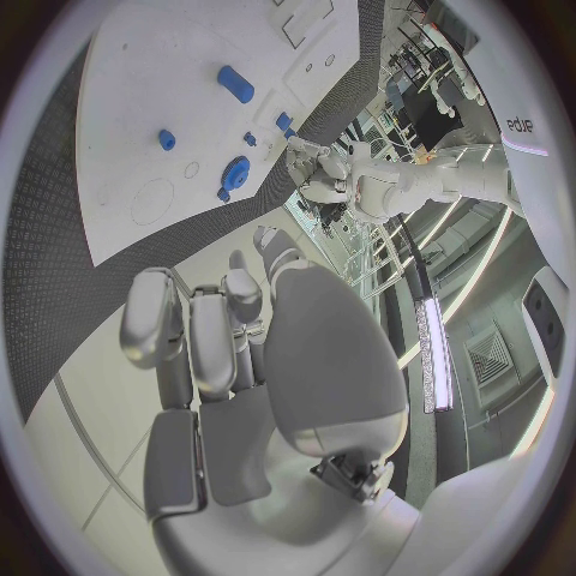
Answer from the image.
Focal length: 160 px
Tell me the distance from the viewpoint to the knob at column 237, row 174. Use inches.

9.9 in

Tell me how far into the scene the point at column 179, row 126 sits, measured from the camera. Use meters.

0.115 m

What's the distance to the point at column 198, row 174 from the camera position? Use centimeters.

19.9 cm

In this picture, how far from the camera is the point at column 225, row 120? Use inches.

6.2 in

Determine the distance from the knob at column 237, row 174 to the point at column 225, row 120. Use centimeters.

9.7 cm

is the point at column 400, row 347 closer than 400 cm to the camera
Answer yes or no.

yes

